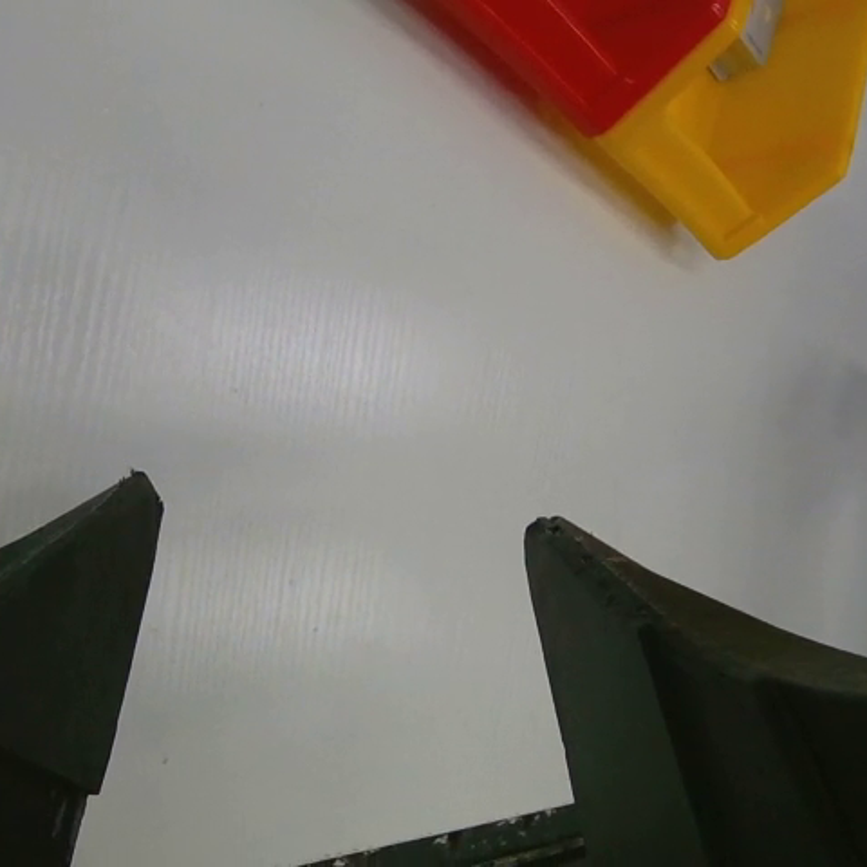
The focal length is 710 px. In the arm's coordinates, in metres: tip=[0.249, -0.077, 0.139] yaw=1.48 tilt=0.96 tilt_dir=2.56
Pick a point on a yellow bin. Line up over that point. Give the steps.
Yellow bin: at (734, 154)
Where the gripper would land: (156, 477)
Offset right in the image ≈ 0.315 m
Offset up in the image ≈ 0.163 m
Image right, in the arm's axes = (cos(yaw), sin(yaw)) = (cos(1.48), sin(1.48)) = (0.091, 0.996)
Image up, in the arm's axes = (-sin(yaw), cos(yaw)) = (-0.996, 0.091)
Move = offset right * image right + offset up * image up = 0.315 * (0.091, 0.996) + 0.163 * (-0.996, 0.091) = (-0.134, 0.329) m
Target = tip + move = (0.249, -0.077) + (-0.134, 0.329) = (0.115, 0.252) m
Length of the move = sqrt((-0.134)^2 + 0.329^2) = 0.355 m
Lined up already (within 0.02 m)? 0.355 >= 0.02, so no
